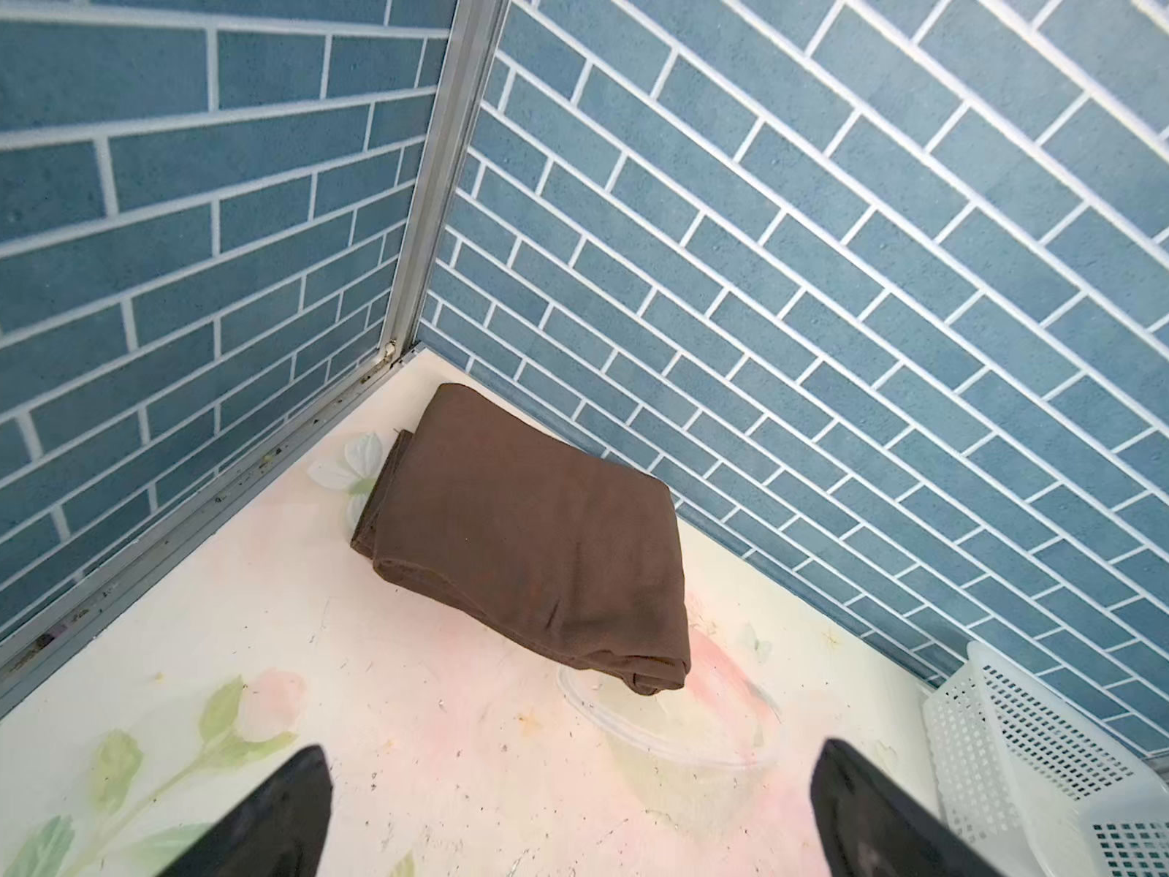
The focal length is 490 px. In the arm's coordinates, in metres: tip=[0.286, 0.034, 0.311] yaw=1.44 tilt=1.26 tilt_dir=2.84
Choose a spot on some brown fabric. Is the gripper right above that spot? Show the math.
Brown fabric: at (507, 525)
Going straight down, the gripper lands: below the picture
Gap right in the picture ≈ 0.081 m
Gap up in the picture ≈ 0.263 m
Picture right, in the arm's axes = (cos(yaw), sin(yaw)) = (cos(1.44), sin(1.44)) = (0.130, 0.991)
Picture up, in the arm's axes = (-sin(yaw), cos(yaw)) = (-0.991, 0.130)
Move = gap right · picture right + gap up · picture up = 0.081 · (0.130, 0.991) + 0.263 · (-0.991, 0.130) = (-0.250, 0.114) m
New position = tip + move = (0.286, 0.034) + (-0.250, 0.114) = (0.036, 0.148) m
Length of the move = √((-0.250)² + 0.114²) = 0.275 m
Lined up (within 0.02 m)? 0.275 ≥ 0.02, so no
